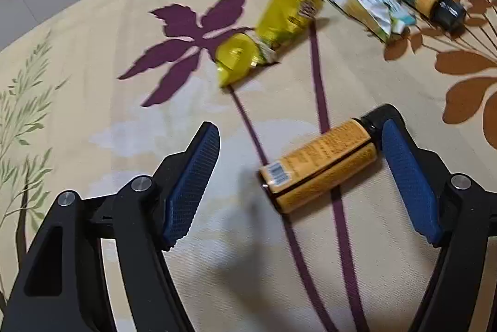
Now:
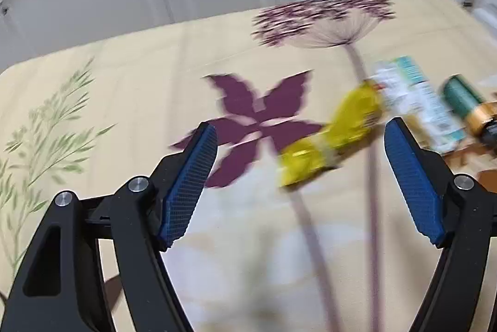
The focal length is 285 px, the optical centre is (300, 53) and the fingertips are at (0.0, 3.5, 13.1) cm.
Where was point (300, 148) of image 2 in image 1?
[236, 45]
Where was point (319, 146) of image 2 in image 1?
[255, 40]
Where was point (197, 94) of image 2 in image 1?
[143, 29]
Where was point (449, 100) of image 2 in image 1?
out of view
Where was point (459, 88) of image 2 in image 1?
out of view
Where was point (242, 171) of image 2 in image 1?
[182, 83]
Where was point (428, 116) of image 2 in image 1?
[370, 2]
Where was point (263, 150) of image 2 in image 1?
[202, 59]
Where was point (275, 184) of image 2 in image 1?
[214, 88]
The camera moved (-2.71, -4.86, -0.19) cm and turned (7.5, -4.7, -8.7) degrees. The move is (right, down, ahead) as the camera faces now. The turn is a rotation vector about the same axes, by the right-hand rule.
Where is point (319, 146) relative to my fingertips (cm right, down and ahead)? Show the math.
Match in image 1: (255, 40)
Lens distortion: small
Without the rotation = (255, 40) rotated by (-7.5, 4.7, 8.7) degrees = (278, 72)
Parallax in y = 72 - 146 = -74 px
Pixels from centre = 72 - 53 = 19 px
Depth = (focal length * move down - pixels from centre * move ahead) / parallax = (285 * (-4.86) - 19 * (-0.19)) / (-74) = (-1385.1 - (-3.61)) / (-74) = -1381.49 / (-74) = 18.7 cm
Right of the camera ~ 1.3 cm
Down from the camera ~ 6.3 cm
From the fingertips = (right, down, depth) - fingertips = (1.3, 6.3, 18.7) - (0.0, 3.5, 13.1) = (1.3, 2.8, 5.6) cm
Between the fingers? no
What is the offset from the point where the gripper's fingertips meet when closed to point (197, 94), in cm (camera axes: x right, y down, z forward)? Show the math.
Match in image 1: (143, 29)
Lens distortion: too large to triangulate
Depth by eye ~ 24.2 cm
Right of the camera ~ -9.2 cm
Down from the camera ~ 3.7 cm
From the fingertips = (right, down, depth) - fingertips = (-9.2, 3.7, 24.2) - (0.0, 3.5, 13.1) = (-9.2, 0.2, 11.1) cm
Between the fingers? no
